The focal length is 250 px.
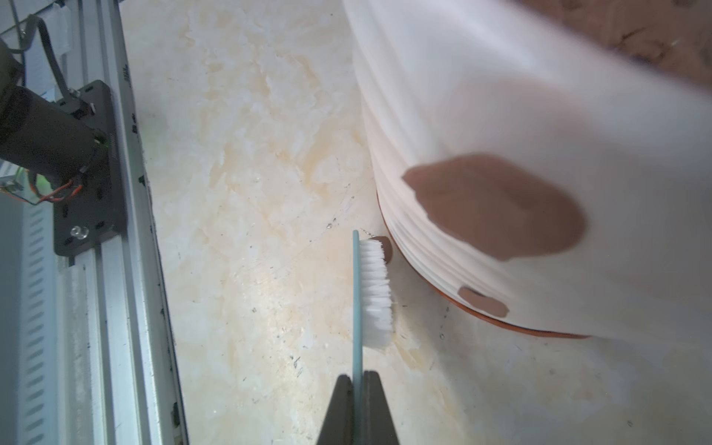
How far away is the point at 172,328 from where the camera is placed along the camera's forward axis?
21.3 centimetres

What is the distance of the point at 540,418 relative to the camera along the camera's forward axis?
0.500 feet

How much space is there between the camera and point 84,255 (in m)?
0.25

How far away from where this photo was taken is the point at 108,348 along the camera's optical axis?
0.22 meters

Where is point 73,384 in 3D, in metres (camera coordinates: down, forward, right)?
(0.120, 0.212, -0.238)

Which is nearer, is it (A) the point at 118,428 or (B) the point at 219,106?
(A) the point at 118,428

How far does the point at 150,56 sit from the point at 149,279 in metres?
0.28

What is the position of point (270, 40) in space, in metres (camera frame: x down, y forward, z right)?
(-0.204, 0.284, -0.093)

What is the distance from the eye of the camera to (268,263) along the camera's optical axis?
21.2 centimetres

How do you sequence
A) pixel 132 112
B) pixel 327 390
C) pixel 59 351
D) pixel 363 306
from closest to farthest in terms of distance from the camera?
pixel 363 306
pixel 327 390
pixel 59 351
pixel 132 112

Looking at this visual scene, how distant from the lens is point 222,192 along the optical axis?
0.789 ft

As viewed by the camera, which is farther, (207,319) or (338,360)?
(207,319)

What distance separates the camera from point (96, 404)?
0.670ft

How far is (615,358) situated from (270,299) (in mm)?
235

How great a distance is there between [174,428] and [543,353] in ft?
0.89

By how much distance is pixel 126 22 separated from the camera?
350 millimetres

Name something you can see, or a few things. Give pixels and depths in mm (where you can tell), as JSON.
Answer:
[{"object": "teal-backed brush", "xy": [371, 288], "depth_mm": 110}, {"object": "large blob", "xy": [497, 204]}, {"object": "brown flake", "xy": [386, 248]}]

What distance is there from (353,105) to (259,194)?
0.12 meters
